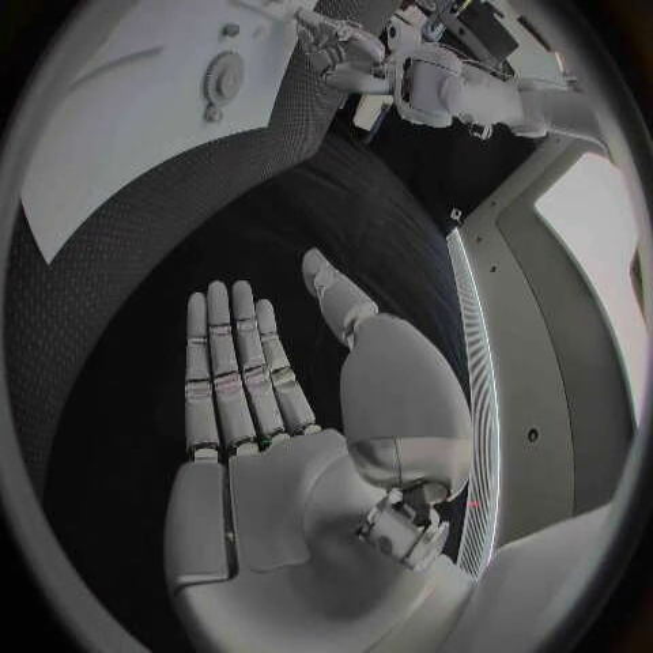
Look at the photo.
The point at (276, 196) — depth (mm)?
936

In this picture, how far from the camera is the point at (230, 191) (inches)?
12.7

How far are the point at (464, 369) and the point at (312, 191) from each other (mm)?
1657

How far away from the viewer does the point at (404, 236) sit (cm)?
146.9

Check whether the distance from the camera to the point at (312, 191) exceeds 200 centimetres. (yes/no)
No.

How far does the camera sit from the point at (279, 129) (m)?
0.323

